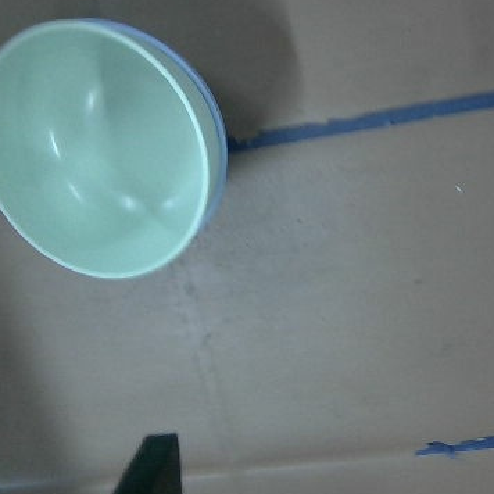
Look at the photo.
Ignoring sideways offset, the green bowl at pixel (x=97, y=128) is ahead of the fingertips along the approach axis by 0.236 m.
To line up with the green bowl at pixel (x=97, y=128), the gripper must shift left.
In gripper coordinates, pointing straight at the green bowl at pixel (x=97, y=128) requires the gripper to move up.
